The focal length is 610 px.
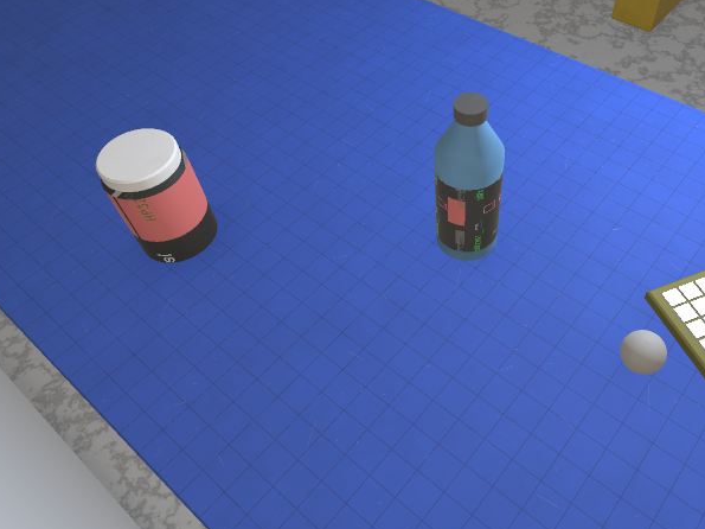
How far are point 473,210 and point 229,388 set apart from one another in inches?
11.12

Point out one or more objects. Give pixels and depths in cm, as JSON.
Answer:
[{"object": "jar", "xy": [156, 195], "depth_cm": 59.8}, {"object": "ball", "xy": [643, 351], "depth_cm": 50.3}]

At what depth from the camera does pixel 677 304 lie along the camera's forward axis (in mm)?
548

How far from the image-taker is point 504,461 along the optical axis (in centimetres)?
50.2

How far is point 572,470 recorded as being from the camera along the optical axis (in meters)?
0.489

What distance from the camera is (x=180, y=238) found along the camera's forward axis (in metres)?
0.650

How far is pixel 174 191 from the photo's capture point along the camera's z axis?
0.609 meters

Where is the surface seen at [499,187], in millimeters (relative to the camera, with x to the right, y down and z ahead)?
(140, -73, 565)

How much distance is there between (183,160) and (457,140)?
10.78 inches

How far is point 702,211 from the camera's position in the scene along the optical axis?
63.0 cm

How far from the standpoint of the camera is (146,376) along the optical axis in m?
0.601

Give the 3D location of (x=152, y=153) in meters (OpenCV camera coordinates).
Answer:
(-0.189, -0.106, 0.603)

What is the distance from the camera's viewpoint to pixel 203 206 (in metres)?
0.657
